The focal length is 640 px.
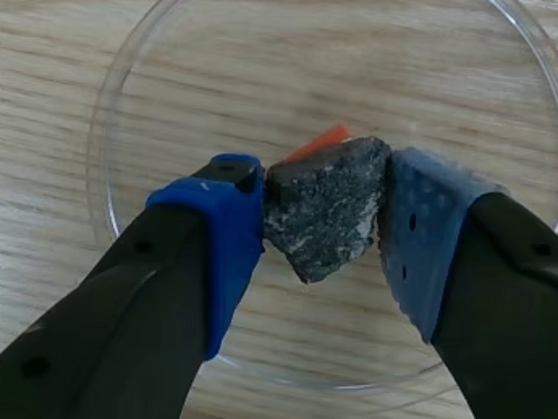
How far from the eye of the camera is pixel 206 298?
116mm

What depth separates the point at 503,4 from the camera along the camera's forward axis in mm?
115

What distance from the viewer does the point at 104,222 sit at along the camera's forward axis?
135 millimetres

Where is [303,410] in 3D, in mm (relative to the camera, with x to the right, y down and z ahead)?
(5, 44, 143)

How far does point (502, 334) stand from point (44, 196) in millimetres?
94

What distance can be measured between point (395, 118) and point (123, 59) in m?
0.055

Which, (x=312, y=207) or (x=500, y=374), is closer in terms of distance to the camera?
(x=500, y=374)

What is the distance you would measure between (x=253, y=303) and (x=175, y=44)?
5.6cm

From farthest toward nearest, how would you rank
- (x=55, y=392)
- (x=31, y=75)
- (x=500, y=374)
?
1. (x=31, y=75)
2. (x=500, y=374)
3. (x=55, y=392)

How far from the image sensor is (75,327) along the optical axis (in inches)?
3.15

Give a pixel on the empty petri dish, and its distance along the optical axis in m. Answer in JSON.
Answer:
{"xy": [358, 21], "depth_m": 0.119}

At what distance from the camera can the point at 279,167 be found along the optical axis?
136 millimetres

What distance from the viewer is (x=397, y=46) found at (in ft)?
0.391

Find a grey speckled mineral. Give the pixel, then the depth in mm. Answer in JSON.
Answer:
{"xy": [322, 212], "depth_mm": 131}

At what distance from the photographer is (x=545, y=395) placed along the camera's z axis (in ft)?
0.296

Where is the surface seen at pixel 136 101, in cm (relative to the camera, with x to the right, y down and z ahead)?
(-2.9, -2.2, 12.7)

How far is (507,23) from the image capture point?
116 mm

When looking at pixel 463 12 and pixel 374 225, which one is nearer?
pixel 463 12

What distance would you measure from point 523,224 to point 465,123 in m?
0.027
